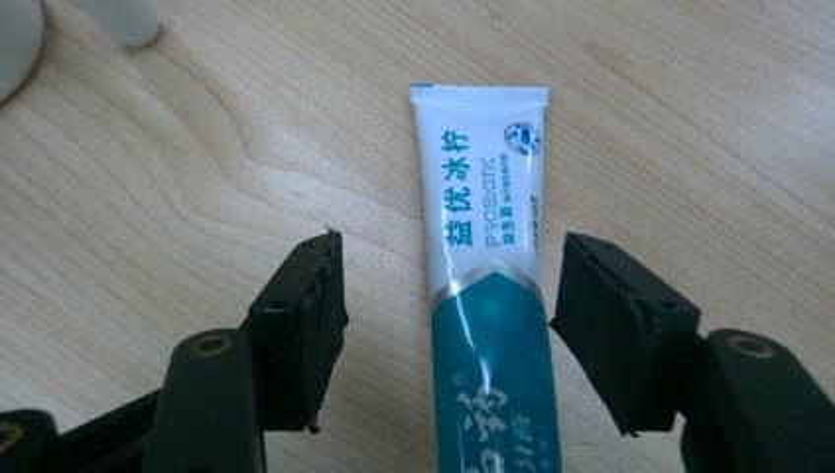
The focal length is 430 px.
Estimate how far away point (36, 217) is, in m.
0.137
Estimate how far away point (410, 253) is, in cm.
14.0
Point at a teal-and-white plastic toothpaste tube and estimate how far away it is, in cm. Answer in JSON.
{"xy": [479, 123], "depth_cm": 13.7}
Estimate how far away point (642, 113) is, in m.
0.155
